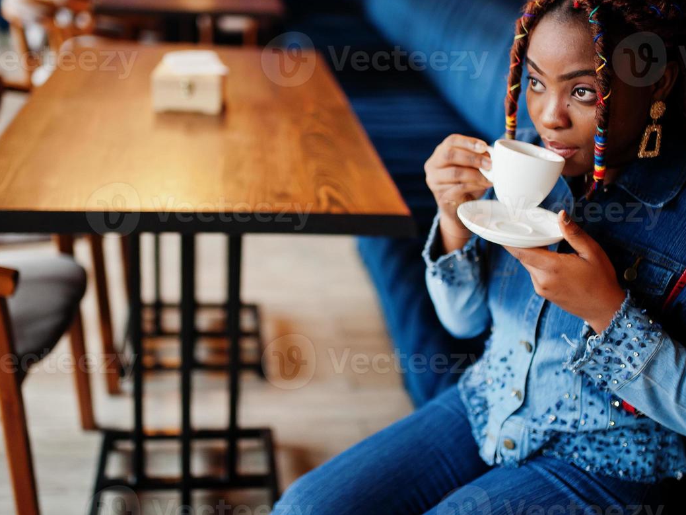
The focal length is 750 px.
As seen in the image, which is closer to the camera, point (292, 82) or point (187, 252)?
point (187, 252)

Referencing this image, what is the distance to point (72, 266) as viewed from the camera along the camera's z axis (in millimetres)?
1683

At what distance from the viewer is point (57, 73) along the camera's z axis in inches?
79.0

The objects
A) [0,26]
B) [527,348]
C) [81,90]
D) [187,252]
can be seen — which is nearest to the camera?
[527,348]

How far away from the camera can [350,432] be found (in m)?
2.02

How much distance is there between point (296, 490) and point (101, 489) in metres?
0.74

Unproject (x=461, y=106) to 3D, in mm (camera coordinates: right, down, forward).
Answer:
(470, -601, 2978)

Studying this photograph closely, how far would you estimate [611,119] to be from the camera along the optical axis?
914 millimetres

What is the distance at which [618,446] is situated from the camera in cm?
103

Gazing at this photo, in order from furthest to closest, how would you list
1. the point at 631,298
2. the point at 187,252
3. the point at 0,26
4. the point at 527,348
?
the point at 0,26
the point at 187,252
the point at 527,348
the point at 631,298

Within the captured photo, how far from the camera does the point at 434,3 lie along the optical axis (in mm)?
3477

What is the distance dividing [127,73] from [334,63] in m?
1.94

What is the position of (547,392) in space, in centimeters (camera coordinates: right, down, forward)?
(29, 19, 108)

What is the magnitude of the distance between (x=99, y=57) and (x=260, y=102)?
2.04 ft

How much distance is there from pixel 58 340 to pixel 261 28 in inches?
116

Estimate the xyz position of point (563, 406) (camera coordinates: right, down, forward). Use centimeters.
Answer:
(31, 21, 105)

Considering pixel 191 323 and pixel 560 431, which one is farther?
pixel 191 323

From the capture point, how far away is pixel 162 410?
207 cm

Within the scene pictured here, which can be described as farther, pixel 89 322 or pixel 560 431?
pixel 89 322

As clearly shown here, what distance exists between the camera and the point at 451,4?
3.24 m

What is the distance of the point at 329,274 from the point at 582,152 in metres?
1.94

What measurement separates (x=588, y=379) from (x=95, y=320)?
1793 mm

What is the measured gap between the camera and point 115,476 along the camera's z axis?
5.96 feet
